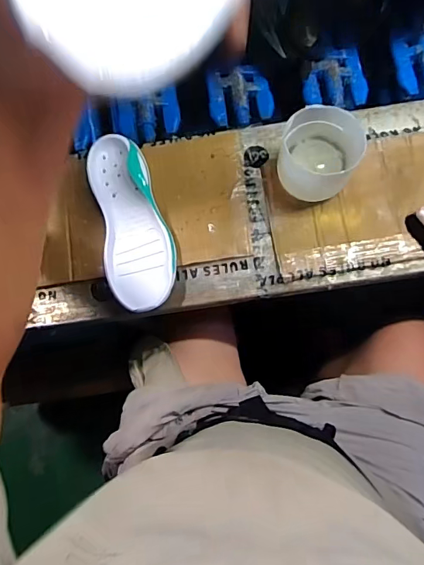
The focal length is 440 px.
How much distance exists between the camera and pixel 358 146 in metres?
0.510

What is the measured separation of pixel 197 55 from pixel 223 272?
0.384 m

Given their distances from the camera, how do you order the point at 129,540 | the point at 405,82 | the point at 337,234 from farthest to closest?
the point at 405,82
the point at 337,234
the point at 129,540

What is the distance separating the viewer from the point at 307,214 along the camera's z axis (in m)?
0.577

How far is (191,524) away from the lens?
0.330 metres

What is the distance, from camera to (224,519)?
33.7 cm

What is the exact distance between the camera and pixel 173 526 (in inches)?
12.87

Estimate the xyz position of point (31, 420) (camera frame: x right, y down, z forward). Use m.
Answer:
(-0.476, 0.366, 1.167)

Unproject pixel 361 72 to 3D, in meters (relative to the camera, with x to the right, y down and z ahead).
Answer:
(0.220, -0.309, 0.649)

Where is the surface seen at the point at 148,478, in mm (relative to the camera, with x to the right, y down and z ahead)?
(-54, 166, 374)

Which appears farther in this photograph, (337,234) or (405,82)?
(405,82)

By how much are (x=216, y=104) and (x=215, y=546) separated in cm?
56.2

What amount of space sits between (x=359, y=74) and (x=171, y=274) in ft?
1.340

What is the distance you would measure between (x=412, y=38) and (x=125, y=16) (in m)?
0.623

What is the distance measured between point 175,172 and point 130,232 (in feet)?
0.352

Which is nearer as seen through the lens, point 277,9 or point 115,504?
point 115,504

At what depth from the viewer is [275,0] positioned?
0.600 metres

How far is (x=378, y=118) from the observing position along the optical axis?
596mm

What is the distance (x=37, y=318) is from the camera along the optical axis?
1.910 ft

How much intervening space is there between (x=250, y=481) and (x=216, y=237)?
309 mm

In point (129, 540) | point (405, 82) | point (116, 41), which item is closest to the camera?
point (116, 41)

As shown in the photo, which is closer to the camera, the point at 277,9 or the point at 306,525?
the point at 306,525

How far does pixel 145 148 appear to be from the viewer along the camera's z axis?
1.973 ft
